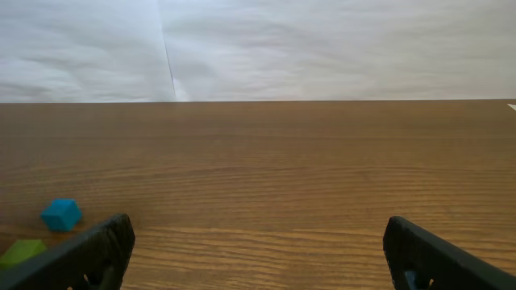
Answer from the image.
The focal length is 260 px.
<question>Say whether I should move up or down, in my camera's view, to point at the small green cube @ (26, 248). Answer in JSON.</question>
<answer>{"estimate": "down"}</answer>
<question>hmm, the small green cube @ (26, 248)... left of my hand or right? Answer in JSON.</question>
<answer>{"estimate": "left"}</answer>
<question>Tell me the sideways offset of the blue cube @ (61, 214) relative to the end effector. (Unit: millimeters) Answer in JSON. Positive means right.</question>
<answer>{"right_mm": -234}</answer>
